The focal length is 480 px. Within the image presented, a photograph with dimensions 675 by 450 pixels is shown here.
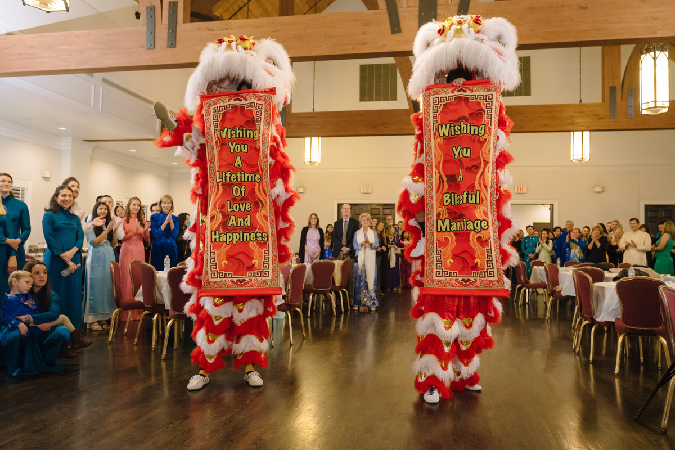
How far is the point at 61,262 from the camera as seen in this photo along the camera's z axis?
4.39 m

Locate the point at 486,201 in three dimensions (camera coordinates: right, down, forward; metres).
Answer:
(0.86, -0.13, 2.78)

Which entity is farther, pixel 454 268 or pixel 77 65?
pixel 77 65

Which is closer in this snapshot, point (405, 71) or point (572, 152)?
point (405, 71)

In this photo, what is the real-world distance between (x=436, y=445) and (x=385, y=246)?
659 cm

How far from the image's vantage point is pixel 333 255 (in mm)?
8281

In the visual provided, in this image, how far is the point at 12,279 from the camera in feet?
11.2

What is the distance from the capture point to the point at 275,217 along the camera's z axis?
3229 millimetres

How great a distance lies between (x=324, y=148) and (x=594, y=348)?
9.90m

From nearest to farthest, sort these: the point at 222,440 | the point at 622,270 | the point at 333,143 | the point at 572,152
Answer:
1. the point at 222,440
2. the point at 622,270
3. the point at 572,152
4. the point at 333,143

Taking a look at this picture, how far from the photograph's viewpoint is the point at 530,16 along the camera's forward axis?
172 inches

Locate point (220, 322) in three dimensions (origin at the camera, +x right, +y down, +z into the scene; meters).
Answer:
(-0.74, 0.61, 3.04)

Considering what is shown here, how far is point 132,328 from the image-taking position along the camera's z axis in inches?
207

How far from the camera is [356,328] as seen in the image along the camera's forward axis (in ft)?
18.2

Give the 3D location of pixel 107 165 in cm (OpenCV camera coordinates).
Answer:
(-538, -139, 1125)

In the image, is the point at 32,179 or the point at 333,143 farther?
the point at 333,143

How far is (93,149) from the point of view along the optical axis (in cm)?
1069

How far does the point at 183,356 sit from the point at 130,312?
6.21 ft

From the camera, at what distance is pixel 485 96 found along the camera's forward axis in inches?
109

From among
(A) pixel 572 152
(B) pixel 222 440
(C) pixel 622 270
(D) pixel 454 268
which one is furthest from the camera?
(A) pixel 572 152

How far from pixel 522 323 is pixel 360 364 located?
3.25 meters

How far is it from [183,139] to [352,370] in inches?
79.3

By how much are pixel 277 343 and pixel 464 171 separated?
2.61 meters
